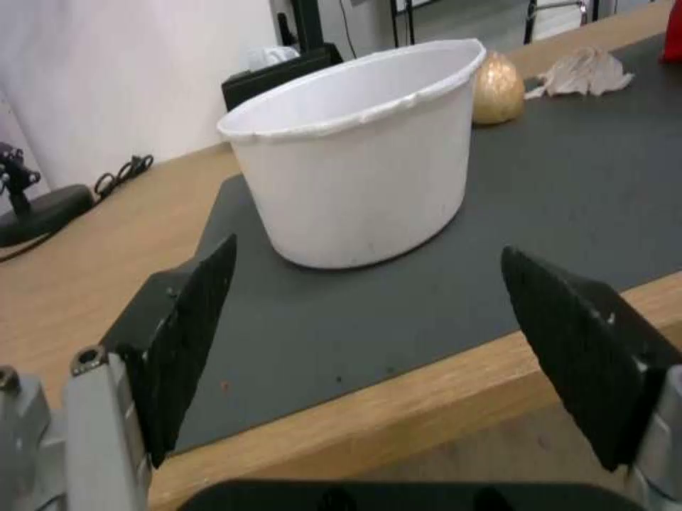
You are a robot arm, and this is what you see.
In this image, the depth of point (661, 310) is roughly 17.6 centimeters.
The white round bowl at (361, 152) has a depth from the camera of 21.3 centimeters.
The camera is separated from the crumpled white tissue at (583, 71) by 44.2 centimeters.
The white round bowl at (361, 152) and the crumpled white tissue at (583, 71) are 40.0 centimeters apart.
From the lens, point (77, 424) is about 6.3 centimeters away.
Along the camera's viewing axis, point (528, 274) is 10.6 centimeters out.
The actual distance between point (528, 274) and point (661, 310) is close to 13.0 centimeters.
